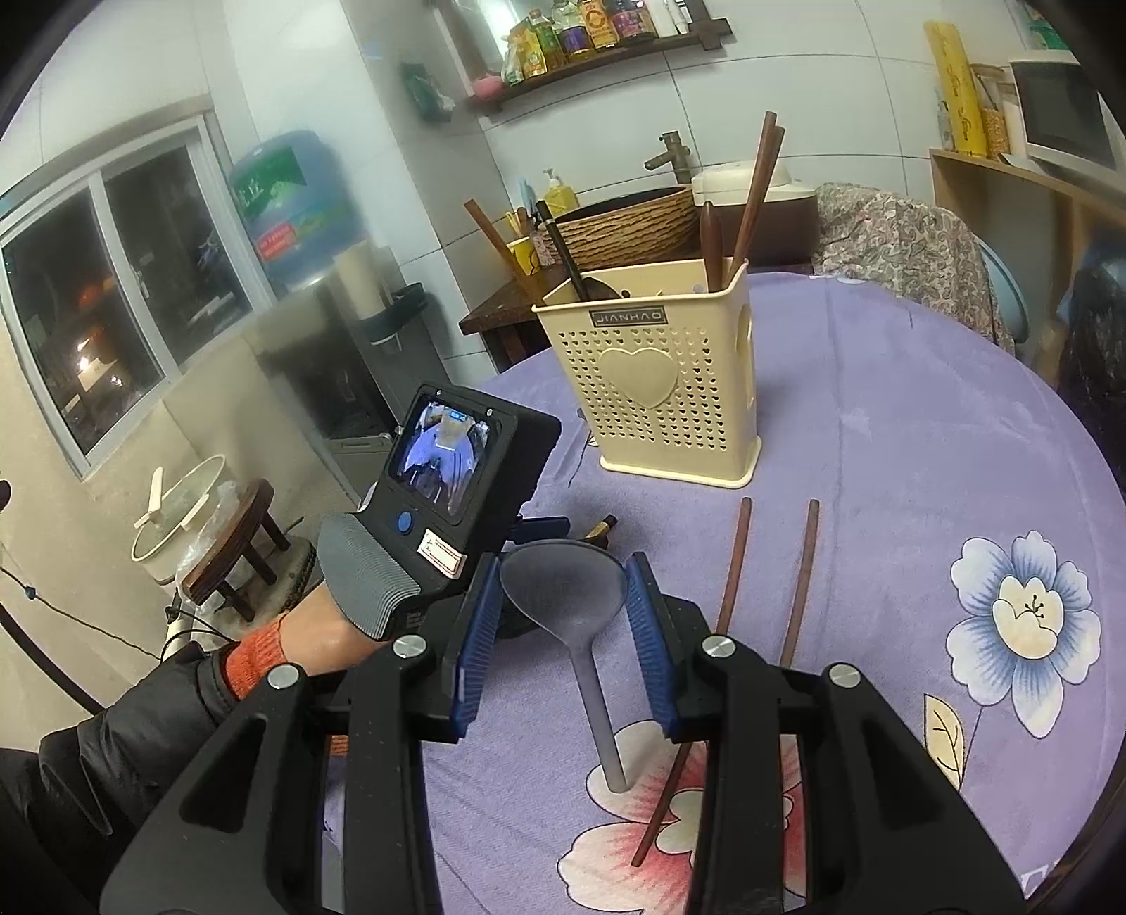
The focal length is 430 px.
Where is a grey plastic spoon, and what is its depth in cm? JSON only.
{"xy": [568, 585], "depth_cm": 11.5}
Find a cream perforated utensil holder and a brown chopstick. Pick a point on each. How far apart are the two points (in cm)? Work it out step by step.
Cream perforated utensil holder: pixel (659, 367), depth: about 26.9 cm
Brown chopstick: pixel (744, 506), depth: about 28.4 cm
Offset across the image: about 11.4 cm
Depth offset = 28.4 - 26.9 = 1.5 cm
Straight-line distance = sqrt(offset across the image^2 + depth offset^2) = sqrt(11.4^2 + 1.5^2) = 11.5 cm
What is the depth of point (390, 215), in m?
0.90
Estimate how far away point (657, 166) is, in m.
0.88
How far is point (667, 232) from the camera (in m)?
0.77
